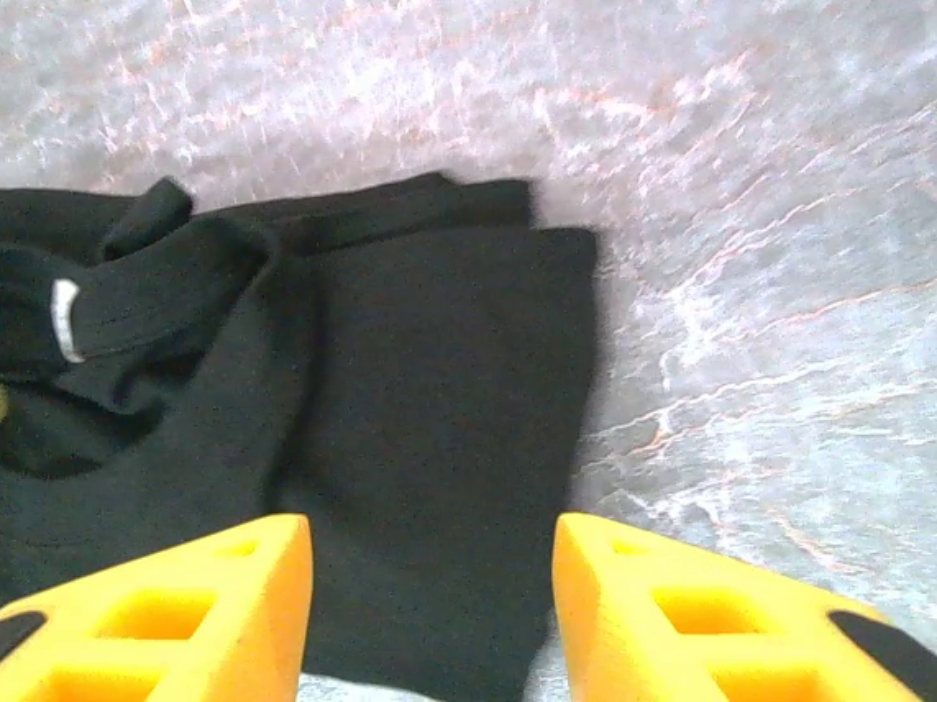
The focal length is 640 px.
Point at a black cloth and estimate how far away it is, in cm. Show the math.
Pixel: (366, 361)
Edge pixels: (10, 401), (572, 447)
Span in the image = sqrt((572 - 10)^2 + (447 - 401)^2) = 564 px
Physical span: about 22.4 cm
Distance = focal length * physical span / span in the image = 640 * 22.4 / 564 = 25.4 cm
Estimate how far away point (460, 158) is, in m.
0.27
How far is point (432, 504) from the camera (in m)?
0.23
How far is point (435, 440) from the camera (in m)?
0.24
